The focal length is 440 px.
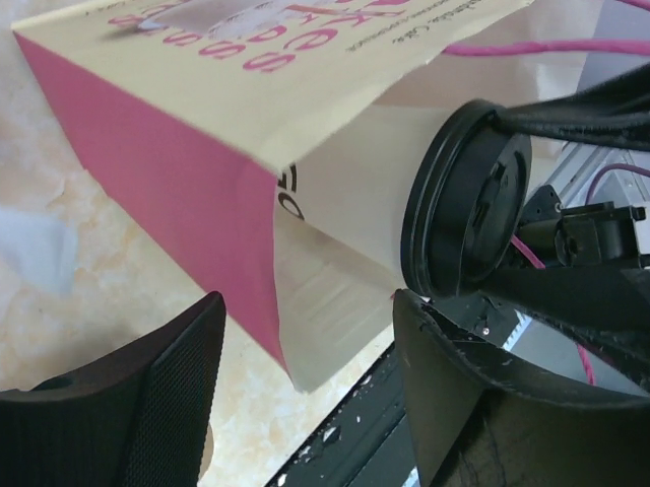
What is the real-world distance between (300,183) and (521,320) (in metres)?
0.469

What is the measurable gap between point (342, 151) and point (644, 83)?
0.112 m

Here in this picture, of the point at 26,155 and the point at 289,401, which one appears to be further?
the point at 289,401

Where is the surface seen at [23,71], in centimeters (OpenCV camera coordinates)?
(-23.2, -13.3, 32.6)

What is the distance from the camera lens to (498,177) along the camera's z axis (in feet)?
0.583

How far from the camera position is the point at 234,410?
1.276 ft

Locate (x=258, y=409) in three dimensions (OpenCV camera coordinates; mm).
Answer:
(-62, 153, 400)

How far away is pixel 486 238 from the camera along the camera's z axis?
0.195 meters

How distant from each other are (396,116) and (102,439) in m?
0.158

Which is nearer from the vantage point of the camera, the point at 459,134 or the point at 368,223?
the point at 459,134

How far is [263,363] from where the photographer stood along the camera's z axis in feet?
1.333

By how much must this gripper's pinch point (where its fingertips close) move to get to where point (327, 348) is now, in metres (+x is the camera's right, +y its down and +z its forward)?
(0.007, 0.030, 0.059)

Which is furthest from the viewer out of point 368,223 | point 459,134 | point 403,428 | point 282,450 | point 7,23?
point 403,428

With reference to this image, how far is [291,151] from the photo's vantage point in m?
0.114

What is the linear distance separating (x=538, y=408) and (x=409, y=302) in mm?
75

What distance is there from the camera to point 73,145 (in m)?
0.327

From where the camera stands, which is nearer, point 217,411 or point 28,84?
point 28,84

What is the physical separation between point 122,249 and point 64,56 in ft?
0.524

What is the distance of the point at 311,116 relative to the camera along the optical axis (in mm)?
124

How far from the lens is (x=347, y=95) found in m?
0.127

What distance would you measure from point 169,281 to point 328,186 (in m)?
0.224

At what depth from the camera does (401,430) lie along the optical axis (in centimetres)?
46.8

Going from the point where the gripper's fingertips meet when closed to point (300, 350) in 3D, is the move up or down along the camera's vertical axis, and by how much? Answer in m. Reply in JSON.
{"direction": "down", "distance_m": 0.030}

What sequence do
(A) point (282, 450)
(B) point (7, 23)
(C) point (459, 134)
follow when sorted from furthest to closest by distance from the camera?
(A) point (282, 450), (B) point (7, 23), (C) point (459, 134)

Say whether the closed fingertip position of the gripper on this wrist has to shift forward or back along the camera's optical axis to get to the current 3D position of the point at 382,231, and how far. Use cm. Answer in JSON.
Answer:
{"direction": "forward", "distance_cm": 3.5}

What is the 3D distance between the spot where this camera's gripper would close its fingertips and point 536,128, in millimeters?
103

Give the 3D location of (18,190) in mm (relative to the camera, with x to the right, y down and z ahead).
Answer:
(-231, -40, 319)
